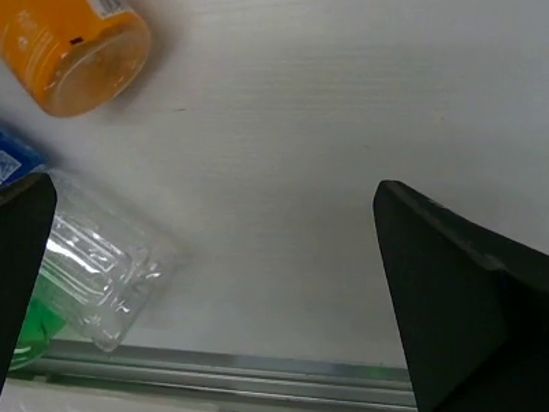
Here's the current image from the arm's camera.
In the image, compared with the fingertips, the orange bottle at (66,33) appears higher.
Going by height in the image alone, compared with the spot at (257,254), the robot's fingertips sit higher.
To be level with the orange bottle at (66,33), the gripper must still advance 0.09 m.
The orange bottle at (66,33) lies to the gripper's left.
